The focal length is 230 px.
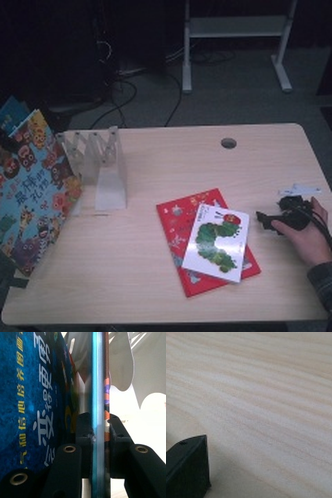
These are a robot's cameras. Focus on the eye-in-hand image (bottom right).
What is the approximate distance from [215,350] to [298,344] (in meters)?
0.053

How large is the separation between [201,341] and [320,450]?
103mm

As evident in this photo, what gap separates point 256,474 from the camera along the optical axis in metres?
0.102

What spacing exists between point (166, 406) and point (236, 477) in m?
0.056

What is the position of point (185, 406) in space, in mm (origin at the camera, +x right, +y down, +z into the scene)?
(-33, -4, 127)

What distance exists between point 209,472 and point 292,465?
37mm

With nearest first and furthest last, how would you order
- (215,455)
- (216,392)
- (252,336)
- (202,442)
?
(202,442)
(215,455)
(216,392)
(252,336)

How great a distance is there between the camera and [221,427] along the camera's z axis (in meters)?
0.118

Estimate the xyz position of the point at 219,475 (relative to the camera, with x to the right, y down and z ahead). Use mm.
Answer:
(-13, 27, 104)

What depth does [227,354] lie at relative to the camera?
0.146m

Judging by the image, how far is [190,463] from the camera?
0.244ft

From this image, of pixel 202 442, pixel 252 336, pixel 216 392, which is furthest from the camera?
pixel 252 336

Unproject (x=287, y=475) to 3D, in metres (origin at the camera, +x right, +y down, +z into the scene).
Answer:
(0.017, 0.027, 0.101)

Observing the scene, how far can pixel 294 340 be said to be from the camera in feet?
0.489

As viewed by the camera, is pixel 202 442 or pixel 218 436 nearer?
pixel 202 442

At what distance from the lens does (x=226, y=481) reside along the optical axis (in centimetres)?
10.2

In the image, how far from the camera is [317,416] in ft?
0.381

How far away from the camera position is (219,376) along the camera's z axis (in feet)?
0.448

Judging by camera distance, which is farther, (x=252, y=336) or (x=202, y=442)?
(x=252, y=336)

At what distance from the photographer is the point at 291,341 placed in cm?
14.9

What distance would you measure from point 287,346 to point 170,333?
77 millimetres

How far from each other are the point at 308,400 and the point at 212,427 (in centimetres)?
5.2

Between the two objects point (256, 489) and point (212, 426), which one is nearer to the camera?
point (256, 489)
